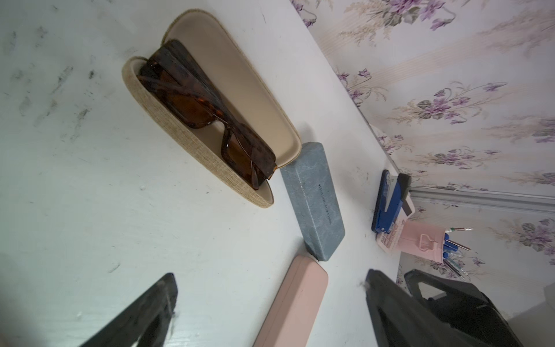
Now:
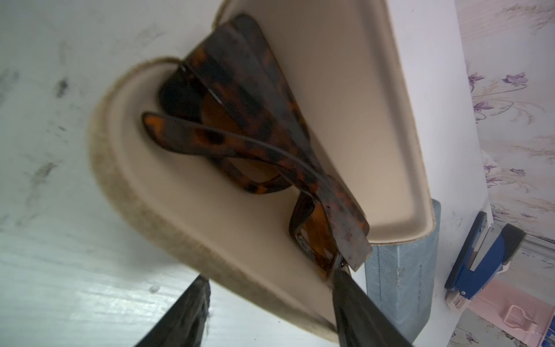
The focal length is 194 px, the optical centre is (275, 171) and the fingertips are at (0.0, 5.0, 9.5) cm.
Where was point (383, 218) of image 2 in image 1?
[281, 151]
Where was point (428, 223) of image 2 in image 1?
[297, 140]
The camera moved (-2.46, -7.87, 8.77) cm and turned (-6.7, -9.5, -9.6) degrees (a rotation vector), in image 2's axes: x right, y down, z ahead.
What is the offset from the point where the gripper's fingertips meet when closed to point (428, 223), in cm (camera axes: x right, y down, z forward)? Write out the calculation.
Match in image 1: (297, 140)
Lens distortion: small
Without the rotation = (297, 140) rotated by (6.7, 9.5, 9.6) degrees = (339, 122)
Disparity in y = 122 - 223 = -101 px
Pixels from centre = 122 - 171 = -49 px
Depth = (focal length * move down - pixels from centre * move ahead) / disparity = (194 * (-7.87) - (-49) * 8.77) / (-101) = (-1526.78 - (-429.73)) / (-101) = -1097.05 / (-101) = 10.9 cm
Right of the camera: about 8.7 cm
Down from the camera: about 2.8 cm
From the fingertips = (right, down, depth) - fingertips = (8.7, 2.8, 10.9) - (0.0, 5.0, 9.5) = (8.7, -2.2, 1.4) cm
Is that point where the fingertips would close? no
